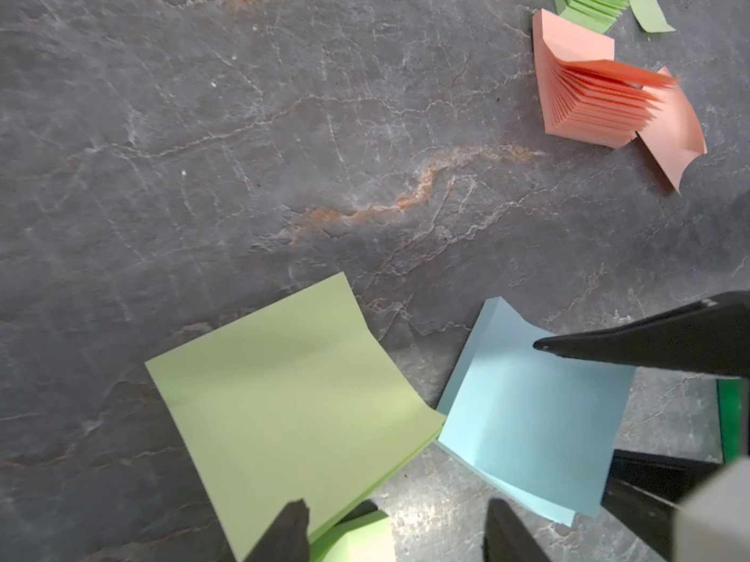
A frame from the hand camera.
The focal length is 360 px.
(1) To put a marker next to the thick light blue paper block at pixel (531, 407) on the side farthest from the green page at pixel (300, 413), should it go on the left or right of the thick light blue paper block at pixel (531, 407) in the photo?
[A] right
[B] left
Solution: A
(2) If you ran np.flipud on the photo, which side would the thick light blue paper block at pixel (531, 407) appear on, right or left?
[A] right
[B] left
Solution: A
